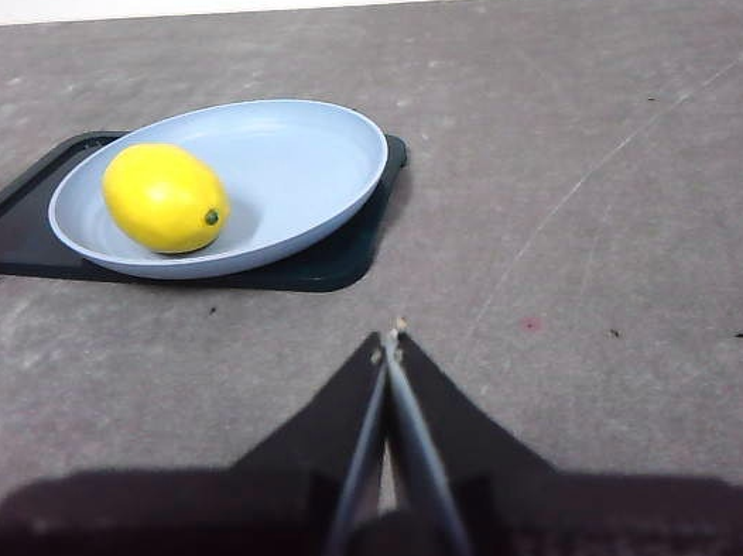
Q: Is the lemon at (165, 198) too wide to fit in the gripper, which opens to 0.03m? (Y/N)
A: Y
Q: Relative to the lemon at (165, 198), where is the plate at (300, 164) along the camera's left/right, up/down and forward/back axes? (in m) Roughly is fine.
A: 0.06 to the right; 0.03 up; 0.10 forward
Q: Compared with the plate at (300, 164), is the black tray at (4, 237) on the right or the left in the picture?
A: left
